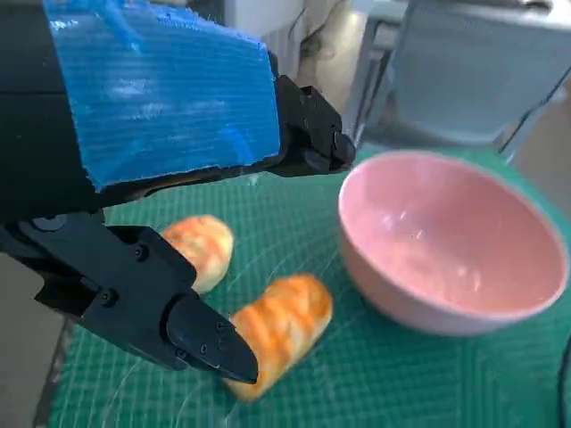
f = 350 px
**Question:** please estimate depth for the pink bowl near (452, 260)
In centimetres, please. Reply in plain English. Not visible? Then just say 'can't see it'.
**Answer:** In this image, the depth of the pink bowl near (452, 260) is roughly 36.5 centimetres.

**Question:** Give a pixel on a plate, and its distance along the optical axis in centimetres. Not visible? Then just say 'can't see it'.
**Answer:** can't see it

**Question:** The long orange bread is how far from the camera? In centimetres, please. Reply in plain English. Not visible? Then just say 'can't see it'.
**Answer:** Relative to the camera, the long orange bread sits at a depth of 27.8 centimetres.

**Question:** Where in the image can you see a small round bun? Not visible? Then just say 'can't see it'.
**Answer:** (201, 249)

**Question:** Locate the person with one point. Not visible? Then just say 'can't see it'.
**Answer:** can't see it

